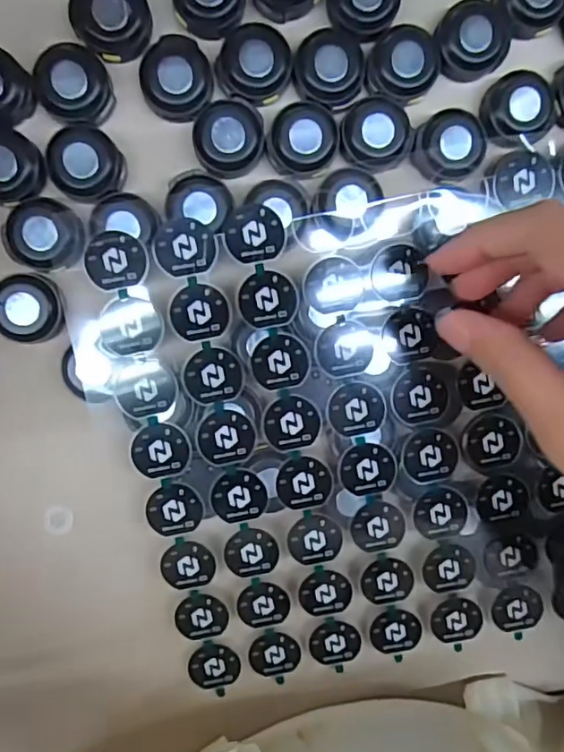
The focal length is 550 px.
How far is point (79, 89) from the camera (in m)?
0.220
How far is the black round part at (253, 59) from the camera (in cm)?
22.7
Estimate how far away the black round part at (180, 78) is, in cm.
22.6
